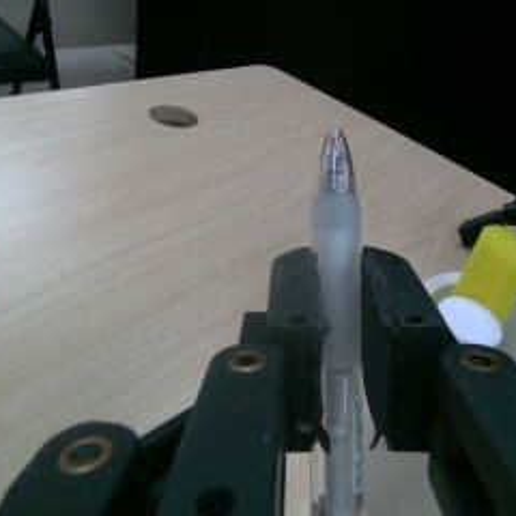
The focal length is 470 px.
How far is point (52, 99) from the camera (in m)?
0.436
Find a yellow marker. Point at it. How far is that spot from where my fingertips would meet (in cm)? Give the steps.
Where the fingertips would meet: pixel (332, 289), depth ≈ 11.4 cm
Yellow marker: pixel (495, 271), depth ≈ 17.8 cm
Forward = object depth - fingertip depth = 17.8 - 11.4 = 6.4 cm
Right of the fingertips ≈ 6.8 cm
Down from the fingertips ≈ -0.2 cm
Distance = √(forward² + right² + down²) = √(6.4² + 6.8² + (-0.2)²) = 9.3 cm
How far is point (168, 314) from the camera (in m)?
0.277
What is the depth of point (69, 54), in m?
1.613
